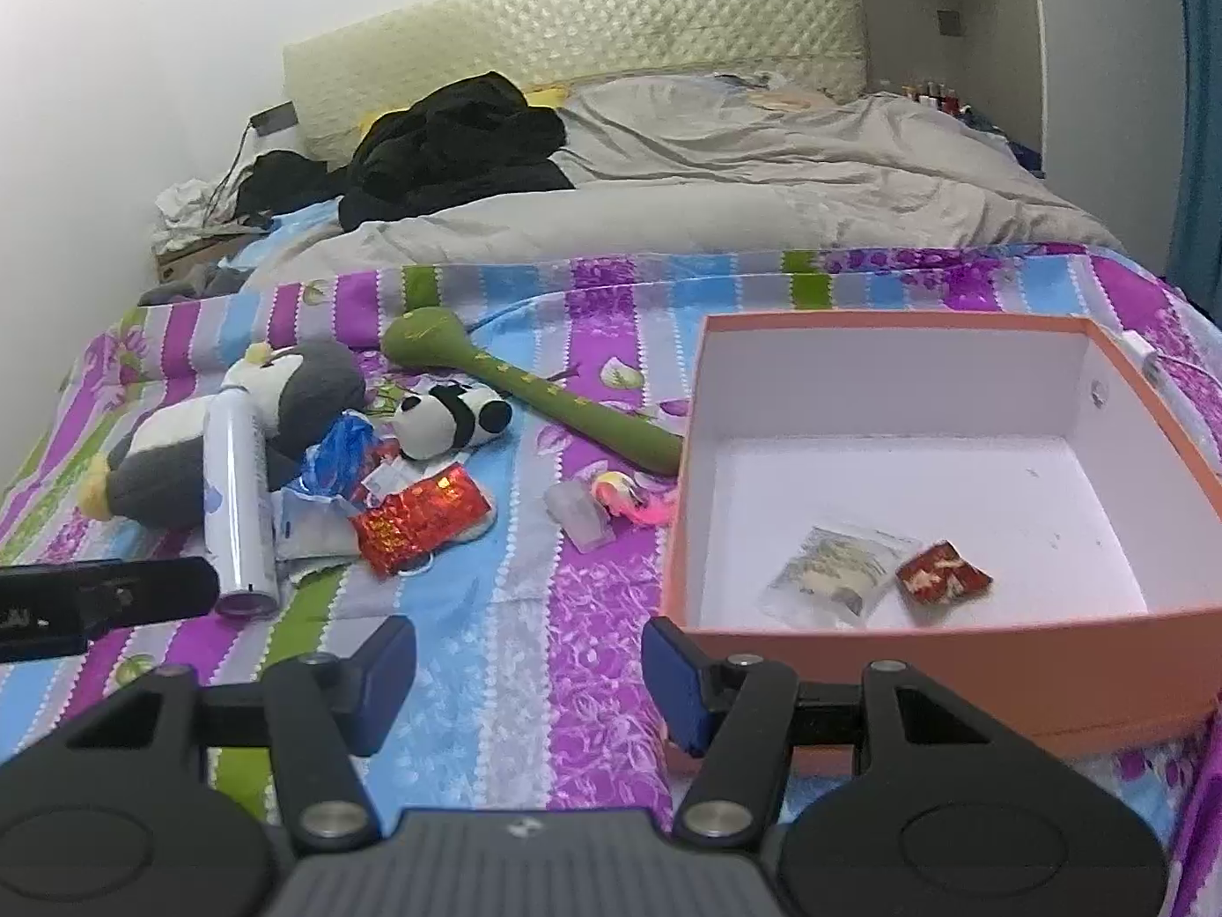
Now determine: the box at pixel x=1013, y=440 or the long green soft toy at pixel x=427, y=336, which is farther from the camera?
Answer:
long green soft toy
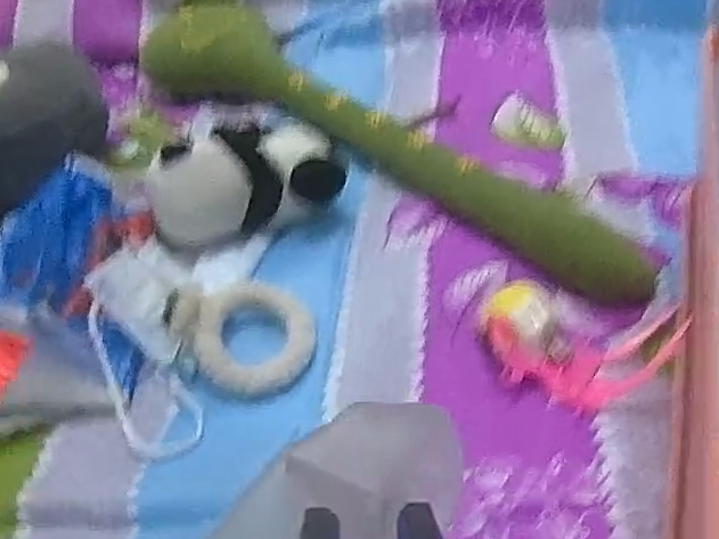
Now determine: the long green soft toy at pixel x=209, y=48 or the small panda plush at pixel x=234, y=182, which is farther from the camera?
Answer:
long green soft toy
